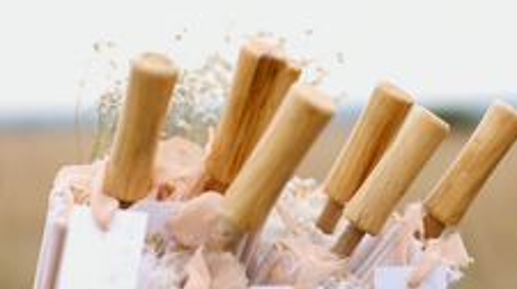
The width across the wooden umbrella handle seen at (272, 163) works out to 24 millimetres.
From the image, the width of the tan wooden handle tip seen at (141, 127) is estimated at 23 millimetres.
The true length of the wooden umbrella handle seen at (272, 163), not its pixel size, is 105 millimetres.
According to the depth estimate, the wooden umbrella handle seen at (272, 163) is 543 millimetres from the camera.
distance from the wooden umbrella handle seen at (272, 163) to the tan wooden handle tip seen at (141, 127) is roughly 82 millimetres
